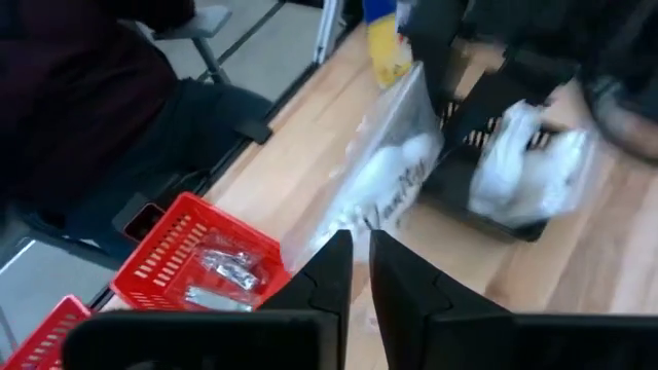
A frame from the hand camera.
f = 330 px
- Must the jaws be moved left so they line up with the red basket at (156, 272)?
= yes
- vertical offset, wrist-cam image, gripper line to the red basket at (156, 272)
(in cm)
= down: 15.1
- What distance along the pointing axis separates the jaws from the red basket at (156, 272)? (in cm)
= 19.7
